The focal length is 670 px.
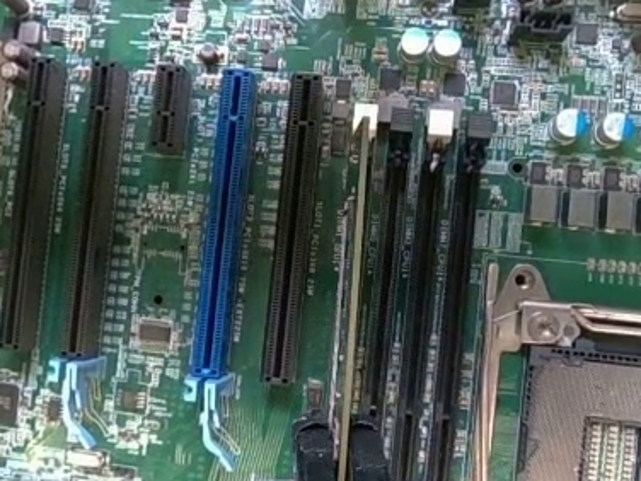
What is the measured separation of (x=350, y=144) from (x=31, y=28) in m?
0.11

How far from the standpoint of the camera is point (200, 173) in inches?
8.03

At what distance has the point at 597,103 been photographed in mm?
198

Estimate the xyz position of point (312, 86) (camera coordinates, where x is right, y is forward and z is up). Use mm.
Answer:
(-2, 196, 45)

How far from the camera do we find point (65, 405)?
0.19 meters

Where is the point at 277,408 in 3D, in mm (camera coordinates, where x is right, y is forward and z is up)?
(-13, 197, -50)

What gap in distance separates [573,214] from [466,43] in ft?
0.19

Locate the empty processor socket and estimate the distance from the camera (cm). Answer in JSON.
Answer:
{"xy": [624, 415], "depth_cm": 19.0}

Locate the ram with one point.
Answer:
(355, 312)

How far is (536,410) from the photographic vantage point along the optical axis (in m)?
0.19

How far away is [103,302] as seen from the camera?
20.2 cm

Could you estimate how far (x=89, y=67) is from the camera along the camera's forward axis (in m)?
0.21

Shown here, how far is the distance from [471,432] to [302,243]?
0.236 ft

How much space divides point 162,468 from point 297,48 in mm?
133

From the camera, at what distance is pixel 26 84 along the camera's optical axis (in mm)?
199

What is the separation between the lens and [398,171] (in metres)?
0.20
